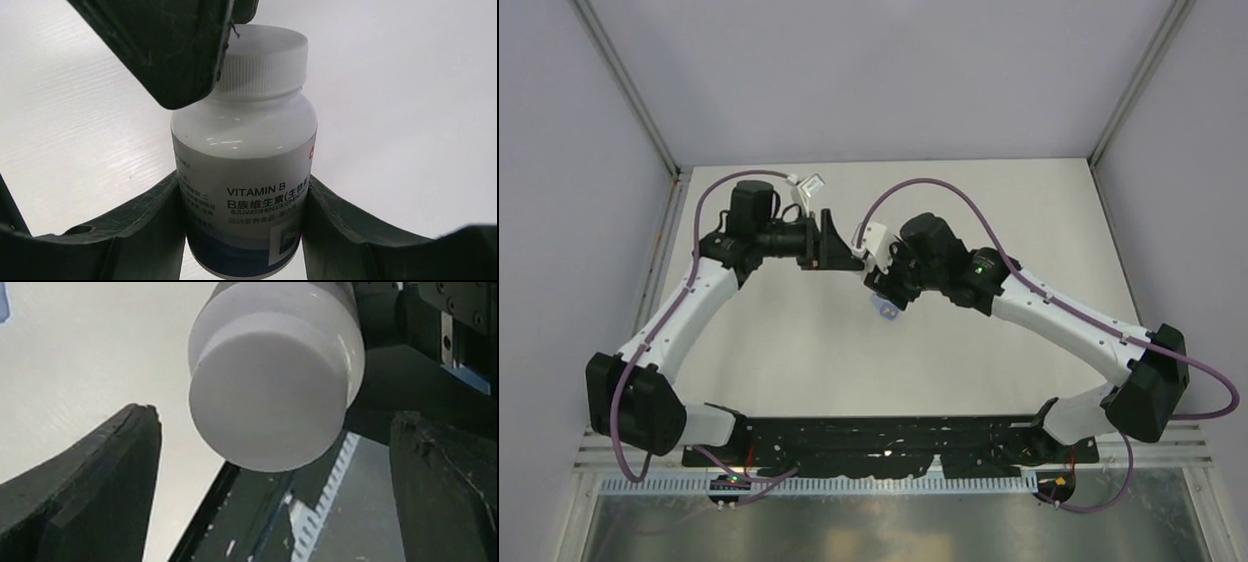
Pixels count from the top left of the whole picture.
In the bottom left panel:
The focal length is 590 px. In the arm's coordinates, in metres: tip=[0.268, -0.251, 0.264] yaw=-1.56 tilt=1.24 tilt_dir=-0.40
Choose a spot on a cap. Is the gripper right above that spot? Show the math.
Cap: pixel (270, 384)
Going straight down, the gripper lands at: (272, 414)
Offset right in the picture ~ -0.007 m
Offset up in the picture ~ 0.006 m
Picture right, in the arm's axes = (cos(yaw), sin(yaw)) = (cos(-1.56), sin(-1.56)) = (0.011, -1.000)
Picture up, in the arm's axes = (-sin(yaw), cos(yaw)) = (1.000, 0.011)
Move = offset right * picture right + offset up * picture up = -0.007 * (0.011, -1.000) + 0.006 * (1.000, 0.011) = (0.006, 0.007) m
New position = tip + move = (0.268, -0.251) + (0.006, 0.007) = (0.274, -0.244) m
Length of the move = sqrt(0.006**2 + 0.007**2) = 0.009 m
Lined up (within 0.02 m)? 0.009 < 0.02, so yes
